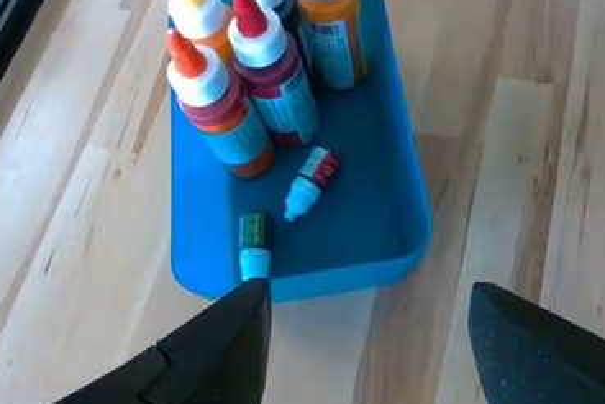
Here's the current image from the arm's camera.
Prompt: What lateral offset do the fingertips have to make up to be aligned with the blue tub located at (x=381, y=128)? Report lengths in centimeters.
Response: 2.0 cm right

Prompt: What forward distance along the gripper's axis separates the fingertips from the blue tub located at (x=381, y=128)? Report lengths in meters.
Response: 0.239 m

